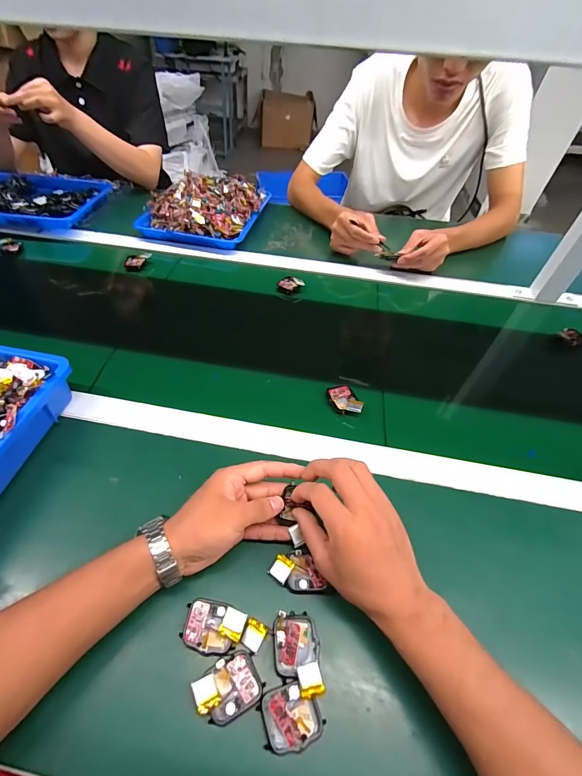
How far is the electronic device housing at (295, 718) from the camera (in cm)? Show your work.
Endpoints: (293, 680), (292, 753)
Real size ≈ 5.7 cm
Size in pixels = √((293 - 292)² + (753 - 680)²) = 73 px
Focal length ≈ 360 px
Distance = focal length · real size / size in pixels = 360 · 5.7 / 73 = 28.1 cm
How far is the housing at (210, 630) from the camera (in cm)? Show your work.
Endpoints: (185, 619), (240, 638)
Real size ≈ 5.1 cm
Size in pixels = √((240 - 185)² + (638 - 619)²) = 58 px
Distance = focal length · real size / size in pixels = 360 · 5.1 / 58 = 31.7 cm
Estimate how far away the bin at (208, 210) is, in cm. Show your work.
Endpoints: (133, 226), (267, 200)
Real size ≈ 32.2 cm
Size in pixels = √((267 - 133)² + (226 - 200)²) = 136 px
Distance = focal length · real size / size in pixels = 360 · 32.2 / 136 = 85.2 cm
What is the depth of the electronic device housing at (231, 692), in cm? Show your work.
Endpoints: (196, 711), (257, 673)
Real size ≈ 5.7 cm
Size in pixels = √((257 - 196)² + (711 - 673)²) = 72 px
Distance = focal length · real size / size in pixels = 360 · 5.7 / 72 = 28.5 cm
